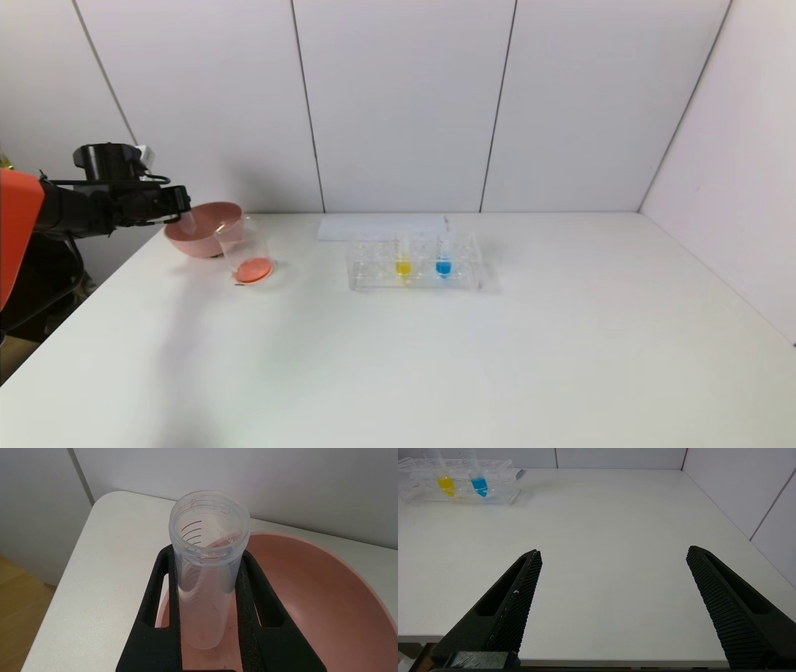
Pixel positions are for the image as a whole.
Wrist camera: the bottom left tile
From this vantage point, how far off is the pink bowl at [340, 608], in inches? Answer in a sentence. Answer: The distance between the lens and the pink bowl at [340, 608] is 7.2 in.
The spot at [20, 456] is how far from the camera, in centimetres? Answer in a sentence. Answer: The spot at [20, 456] lies at roughly 23.8 cm from the camera.
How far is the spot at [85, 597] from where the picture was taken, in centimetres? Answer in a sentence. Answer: The spot at [85, 597] has a depth from the camera of 21.3 cm.
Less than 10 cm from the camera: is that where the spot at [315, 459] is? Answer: no
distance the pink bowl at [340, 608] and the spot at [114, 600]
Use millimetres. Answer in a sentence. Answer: In the real scene, the pink bowl at [340, 608] and the spot at [114, 600] are separated by 183 mm, point to point.
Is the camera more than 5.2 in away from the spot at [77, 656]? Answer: yes
